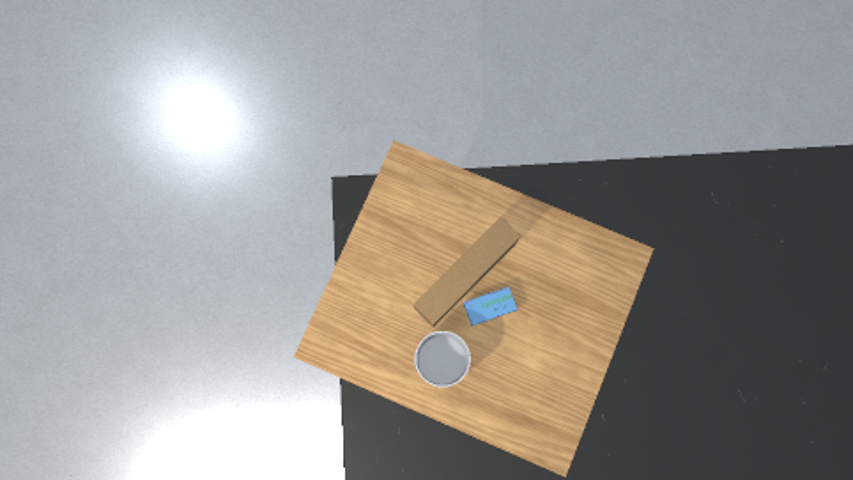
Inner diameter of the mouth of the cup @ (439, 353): 2.9 in
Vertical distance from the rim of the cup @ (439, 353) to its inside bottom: 2.5 in
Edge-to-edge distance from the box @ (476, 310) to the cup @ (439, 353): 1.2 in
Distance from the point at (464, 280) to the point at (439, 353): 4.9 in
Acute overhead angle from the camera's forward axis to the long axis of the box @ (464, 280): 47°
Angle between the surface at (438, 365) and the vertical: 90°
